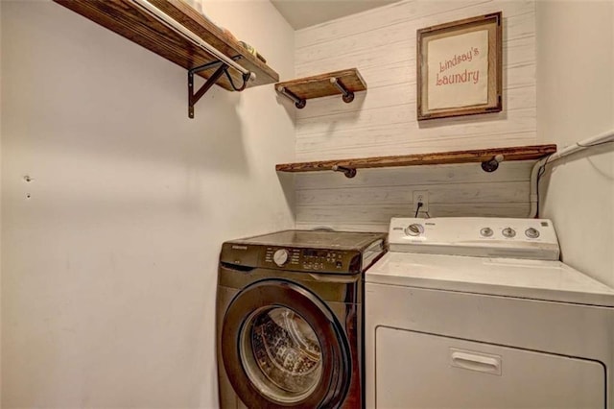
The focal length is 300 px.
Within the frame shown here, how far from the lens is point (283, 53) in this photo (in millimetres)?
2008

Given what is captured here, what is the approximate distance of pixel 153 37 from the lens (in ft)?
3.13

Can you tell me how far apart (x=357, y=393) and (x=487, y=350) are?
1.62 feet

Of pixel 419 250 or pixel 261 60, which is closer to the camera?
pixel 261 60

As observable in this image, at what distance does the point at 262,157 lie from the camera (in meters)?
1.75

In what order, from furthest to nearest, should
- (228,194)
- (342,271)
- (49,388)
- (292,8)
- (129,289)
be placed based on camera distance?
(292,8)
(228,194)
(342,271)
(129,289)
(49,388)

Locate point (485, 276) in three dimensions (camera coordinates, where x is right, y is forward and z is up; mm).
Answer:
(628, 1056, -251)

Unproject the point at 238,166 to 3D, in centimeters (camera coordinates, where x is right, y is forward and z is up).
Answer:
(-35, 153, 19)

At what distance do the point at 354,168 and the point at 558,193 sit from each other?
3.11ft

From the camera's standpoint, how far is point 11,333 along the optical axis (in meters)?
0.71

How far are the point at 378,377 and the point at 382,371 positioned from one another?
32 millimetres

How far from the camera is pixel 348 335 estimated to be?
114 centimetres

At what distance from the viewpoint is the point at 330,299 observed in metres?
1.16

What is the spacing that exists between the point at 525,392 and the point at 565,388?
10 cm

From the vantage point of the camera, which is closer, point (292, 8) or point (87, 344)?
point (87, 344)

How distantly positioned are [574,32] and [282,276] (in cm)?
144

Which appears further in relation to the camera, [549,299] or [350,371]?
[350,371]

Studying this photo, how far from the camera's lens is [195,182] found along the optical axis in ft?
4.12

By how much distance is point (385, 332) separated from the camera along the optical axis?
110 cm

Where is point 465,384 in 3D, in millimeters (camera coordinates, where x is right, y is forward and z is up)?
(521, 986, -590)

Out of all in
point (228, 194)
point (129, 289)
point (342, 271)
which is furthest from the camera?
point (228, 194)

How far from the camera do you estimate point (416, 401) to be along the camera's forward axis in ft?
3.45

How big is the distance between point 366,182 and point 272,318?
1040 mm
